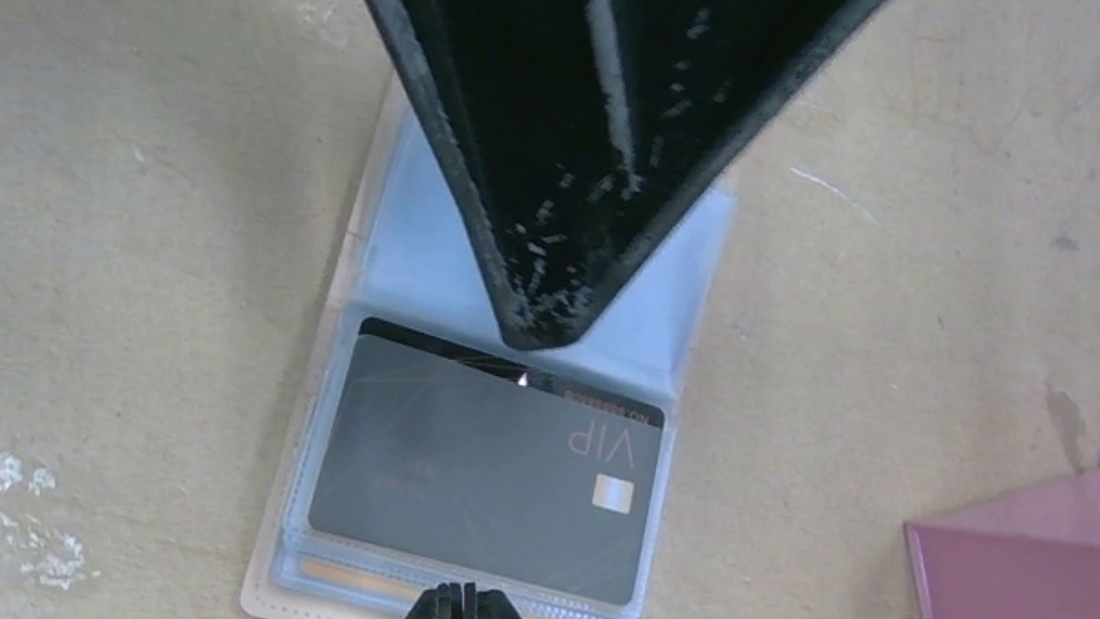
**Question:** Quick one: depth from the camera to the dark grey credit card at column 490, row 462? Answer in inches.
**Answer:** About 7.8 inches from the camera.

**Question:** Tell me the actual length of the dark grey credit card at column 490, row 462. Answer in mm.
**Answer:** Around 85 millimeters long.

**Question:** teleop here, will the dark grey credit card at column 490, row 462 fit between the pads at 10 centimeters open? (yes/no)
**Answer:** Yes

